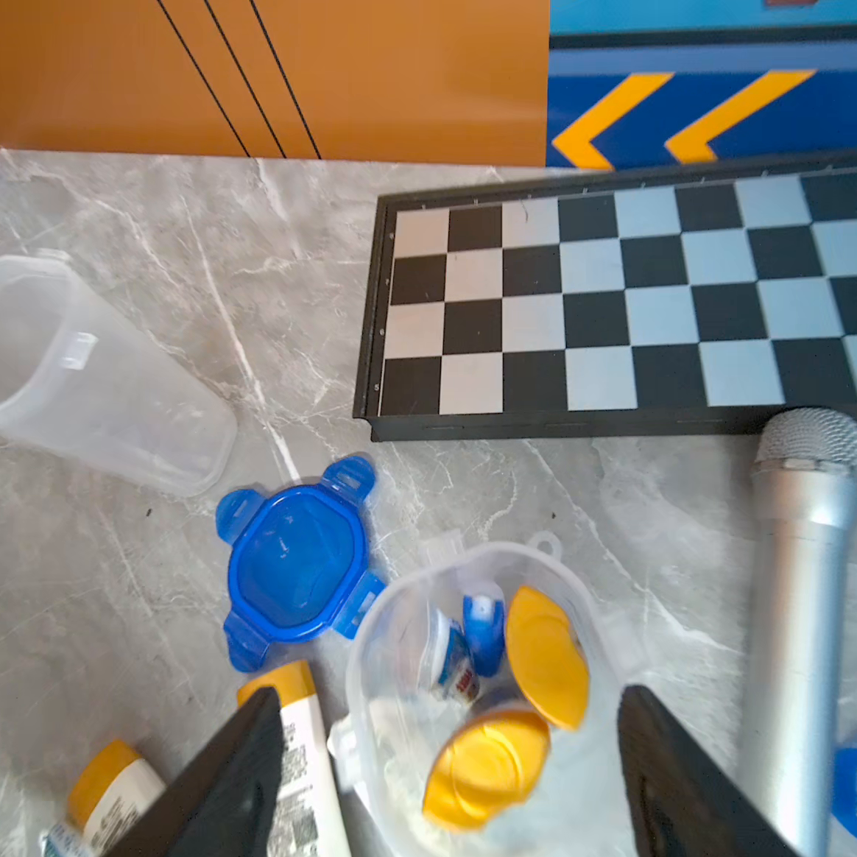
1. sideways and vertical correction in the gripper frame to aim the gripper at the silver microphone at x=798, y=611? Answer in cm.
right by 15.5, then down by 7.9
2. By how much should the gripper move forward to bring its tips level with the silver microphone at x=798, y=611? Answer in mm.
104
